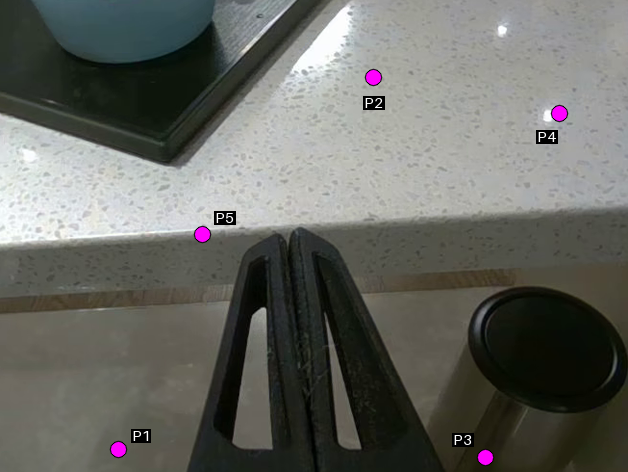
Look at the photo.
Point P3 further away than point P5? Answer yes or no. Yes
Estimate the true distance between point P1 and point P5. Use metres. Approximately 0.940 meters
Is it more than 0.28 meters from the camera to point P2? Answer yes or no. Yes
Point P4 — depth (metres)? Approximately 0.327 meters
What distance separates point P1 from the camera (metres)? Approximately 1.068 meters
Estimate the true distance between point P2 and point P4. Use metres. Approximately 0.094 meters
